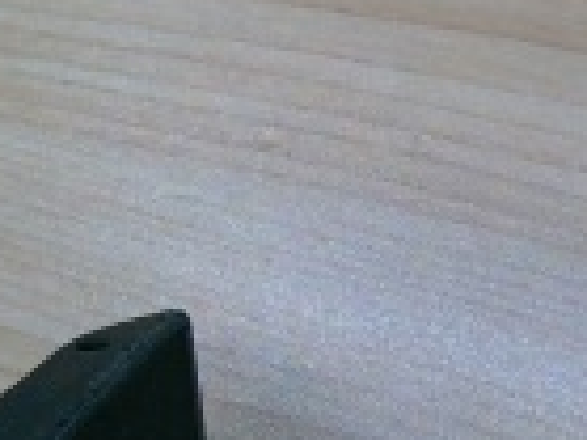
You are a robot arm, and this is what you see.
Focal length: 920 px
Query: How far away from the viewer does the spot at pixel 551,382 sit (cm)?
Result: About 10.1 centimeters.
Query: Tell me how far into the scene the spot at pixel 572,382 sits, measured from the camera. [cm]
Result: Around 10.1 centimeters.
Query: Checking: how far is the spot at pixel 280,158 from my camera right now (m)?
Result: 0.127 meters.
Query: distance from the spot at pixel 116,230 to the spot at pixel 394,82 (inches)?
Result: Just about 1.6 inches.
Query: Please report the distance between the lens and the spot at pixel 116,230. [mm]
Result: It's 125 millimeters away.
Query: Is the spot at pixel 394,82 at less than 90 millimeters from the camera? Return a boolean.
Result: false
